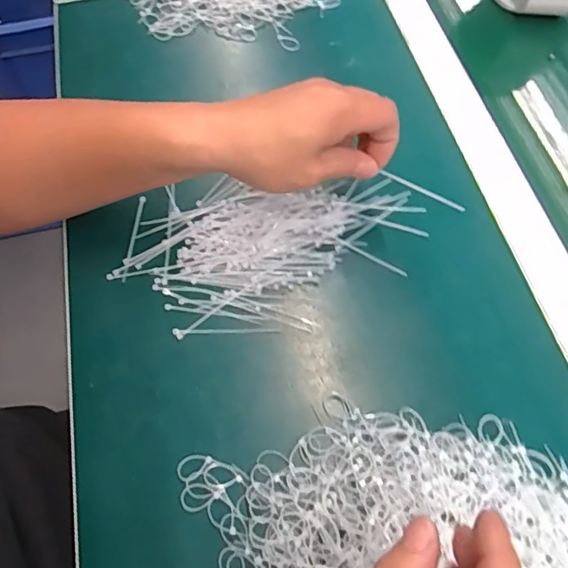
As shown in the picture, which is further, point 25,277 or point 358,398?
point 25,277

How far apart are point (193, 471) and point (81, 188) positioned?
20.2 centimetres

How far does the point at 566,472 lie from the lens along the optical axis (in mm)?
352

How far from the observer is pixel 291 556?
0.33 m

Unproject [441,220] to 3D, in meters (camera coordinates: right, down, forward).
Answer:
(0.129, -0.053, 0.433)

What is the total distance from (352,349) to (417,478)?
0.302 ft

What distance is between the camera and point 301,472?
13.71 inches

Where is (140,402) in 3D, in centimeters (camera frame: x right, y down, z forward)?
(-10.0, 8.2, 36.6)

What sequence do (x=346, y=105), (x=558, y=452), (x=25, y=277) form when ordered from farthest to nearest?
(x=25, y=277), (x=558, y=452), (x=346, y=105)

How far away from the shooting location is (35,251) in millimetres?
1238

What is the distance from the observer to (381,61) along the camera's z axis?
19.43 inches

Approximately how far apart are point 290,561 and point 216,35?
1.532 ft

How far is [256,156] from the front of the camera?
1.077ft

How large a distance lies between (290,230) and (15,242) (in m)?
1.08

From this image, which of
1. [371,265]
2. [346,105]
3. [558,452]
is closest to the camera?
[346,105]

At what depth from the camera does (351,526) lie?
330 millimetres

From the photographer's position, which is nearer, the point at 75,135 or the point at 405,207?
the point at 75,135

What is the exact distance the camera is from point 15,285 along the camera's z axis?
3.811ft

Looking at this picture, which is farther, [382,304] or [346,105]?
[382,304]

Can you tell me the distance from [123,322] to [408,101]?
1.054ft

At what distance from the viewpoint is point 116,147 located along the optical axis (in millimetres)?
331

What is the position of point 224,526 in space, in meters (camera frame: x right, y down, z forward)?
(-0.038, 0.149, 0.337)

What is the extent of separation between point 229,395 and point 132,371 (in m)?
0.07
